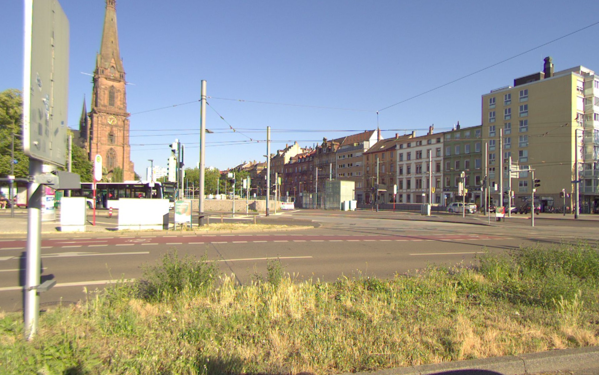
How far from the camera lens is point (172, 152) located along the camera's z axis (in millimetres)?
20615

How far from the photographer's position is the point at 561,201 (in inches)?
1970

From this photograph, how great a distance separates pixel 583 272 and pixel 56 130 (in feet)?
29.4

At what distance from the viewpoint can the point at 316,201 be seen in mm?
66653

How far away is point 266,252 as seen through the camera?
9.23 metres

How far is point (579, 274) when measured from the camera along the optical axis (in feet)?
22.4

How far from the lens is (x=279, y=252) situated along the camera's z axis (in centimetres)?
928

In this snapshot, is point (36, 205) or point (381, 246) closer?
point (36, 205)

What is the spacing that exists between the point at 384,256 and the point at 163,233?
26.2 ft

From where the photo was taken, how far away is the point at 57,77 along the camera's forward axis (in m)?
3.72

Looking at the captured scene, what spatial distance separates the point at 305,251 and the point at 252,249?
147 cm

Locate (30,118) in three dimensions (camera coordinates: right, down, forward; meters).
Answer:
(-2.30, -0.56, 3.01)

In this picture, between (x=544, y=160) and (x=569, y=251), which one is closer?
(x=569, y=251)

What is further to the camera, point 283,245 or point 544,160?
point 544,160

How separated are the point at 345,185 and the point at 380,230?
1380 inches

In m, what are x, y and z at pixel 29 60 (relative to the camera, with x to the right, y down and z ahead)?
(-2.29, -1.02, 2.98)

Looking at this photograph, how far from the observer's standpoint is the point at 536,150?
63.1 m

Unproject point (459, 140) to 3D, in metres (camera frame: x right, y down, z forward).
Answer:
(34.84, -9.68, 76.39)

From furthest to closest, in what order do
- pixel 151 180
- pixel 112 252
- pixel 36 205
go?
1. pixel 151 180
2. pixel 112 252
3. pixel 36 205

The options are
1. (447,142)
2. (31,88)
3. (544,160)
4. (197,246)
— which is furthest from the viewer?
(447,142)

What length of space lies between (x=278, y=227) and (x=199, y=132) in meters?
6.32

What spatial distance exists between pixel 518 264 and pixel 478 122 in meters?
74.5

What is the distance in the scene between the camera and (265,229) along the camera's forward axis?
48.6ft
